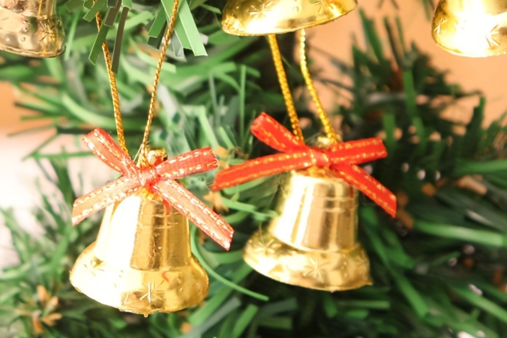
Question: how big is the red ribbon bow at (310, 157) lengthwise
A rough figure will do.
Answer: That's around 3 cm.

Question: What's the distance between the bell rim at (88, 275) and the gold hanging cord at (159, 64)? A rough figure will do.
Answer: ~4 cm

